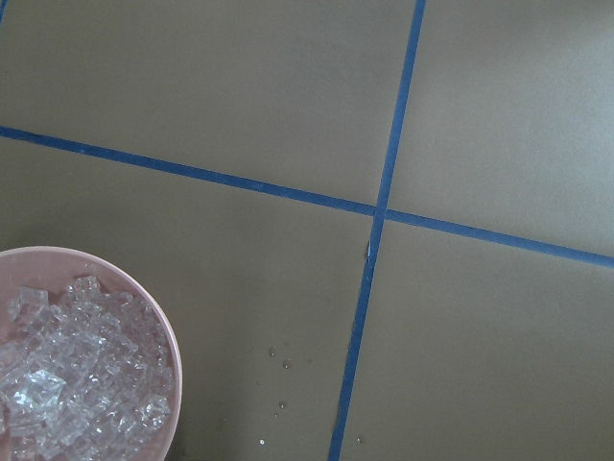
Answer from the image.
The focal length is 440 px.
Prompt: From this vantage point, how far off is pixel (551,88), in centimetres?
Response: 46.3 cm

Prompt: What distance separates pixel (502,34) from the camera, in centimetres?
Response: 46.7 cm

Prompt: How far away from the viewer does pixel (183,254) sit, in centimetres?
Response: 41.6 cm

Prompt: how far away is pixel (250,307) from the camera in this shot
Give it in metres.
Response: 0.414 m

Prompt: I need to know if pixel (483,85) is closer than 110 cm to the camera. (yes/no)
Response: yes

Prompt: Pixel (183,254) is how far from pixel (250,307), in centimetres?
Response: 8.0 cm

